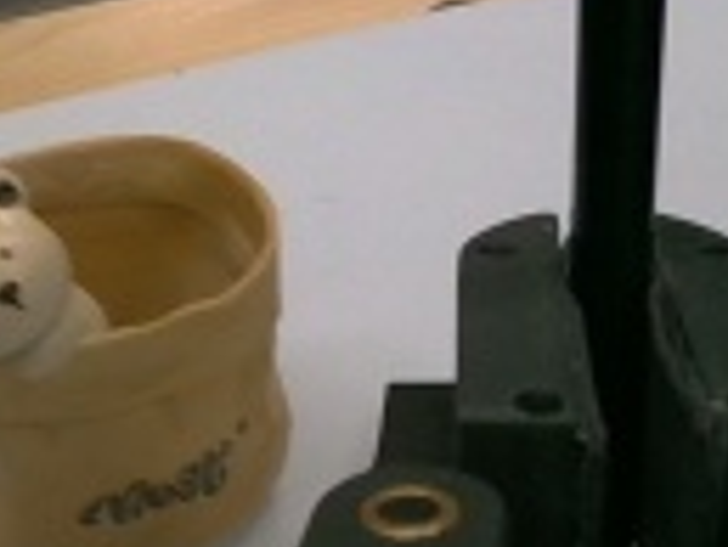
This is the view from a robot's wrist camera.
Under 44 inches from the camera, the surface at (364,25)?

yes

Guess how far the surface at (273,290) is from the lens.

10.3 inches

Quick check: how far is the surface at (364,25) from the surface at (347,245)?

6.8 inches

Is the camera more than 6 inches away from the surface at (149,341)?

yes

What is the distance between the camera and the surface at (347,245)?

15.0 inches

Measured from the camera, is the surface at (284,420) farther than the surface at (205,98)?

no

